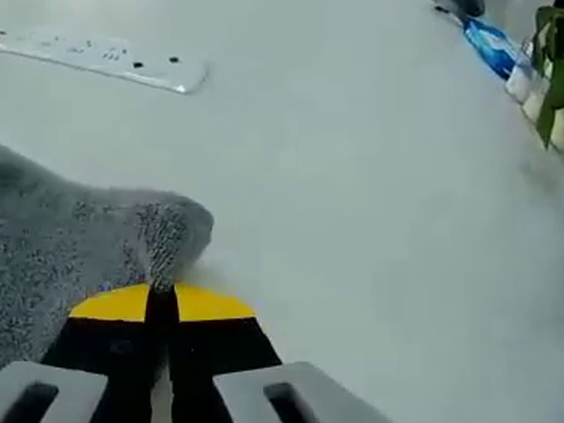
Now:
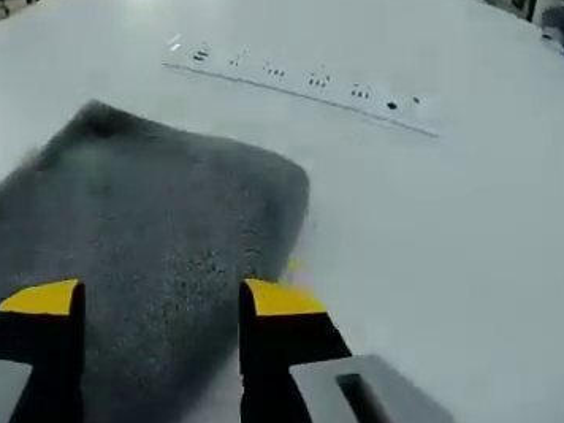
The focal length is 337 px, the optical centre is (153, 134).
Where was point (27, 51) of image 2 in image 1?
out of view
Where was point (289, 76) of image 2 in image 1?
[56, 47]
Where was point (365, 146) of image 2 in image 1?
[81, 101]
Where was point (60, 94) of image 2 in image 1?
out of view
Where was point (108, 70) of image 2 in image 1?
out of view
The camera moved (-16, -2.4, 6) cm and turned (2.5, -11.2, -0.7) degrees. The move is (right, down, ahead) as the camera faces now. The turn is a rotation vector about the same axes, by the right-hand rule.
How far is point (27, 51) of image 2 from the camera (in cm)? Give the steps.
Same point in image 1: out of view, so can't triangulate
Depth by eye ≈ 44.6 cm
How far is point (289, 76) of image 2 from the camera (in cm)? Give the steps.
Same point in image 1: (56, 47)
Lens distortion: too large to triangulate
Depth by eye ≈ 29.4 cm
